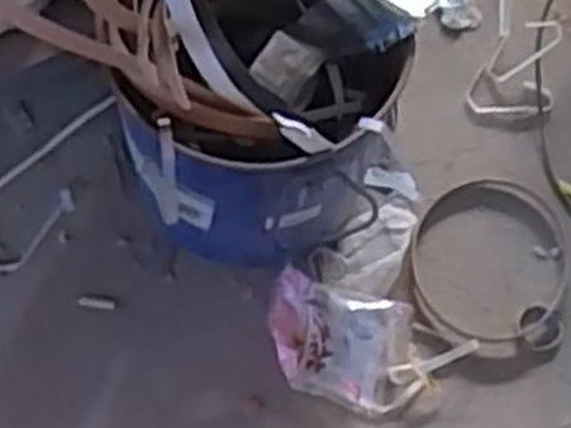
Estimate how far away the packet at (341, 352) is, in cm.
118.6
